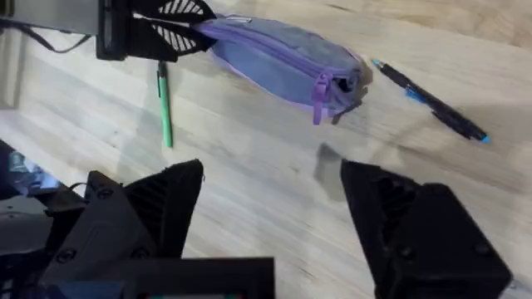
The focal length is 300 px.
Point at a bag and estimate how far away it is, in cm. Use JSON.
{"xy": [303, 67], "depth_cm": 30.4}
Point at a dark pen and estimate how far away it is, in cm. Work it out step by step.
Position in the image: (462, 125)
Edges: (376, 67), (487, 142)
Span in pixels = √((487 − 376)² + (142 − 67)²) = 134 px
Physical span ≈ 13.8 cm
Depth = focal length × physical span ÷ span in pixels = 300 × 13.8 ÷ 134 = 30.9 cm
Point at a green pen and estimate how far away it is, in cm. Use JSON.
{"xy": [163, 71], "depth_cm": 49.0}
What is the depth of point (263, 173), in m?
0.43
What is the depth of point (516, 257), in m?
0.31
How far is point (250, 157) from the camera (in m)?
0.44
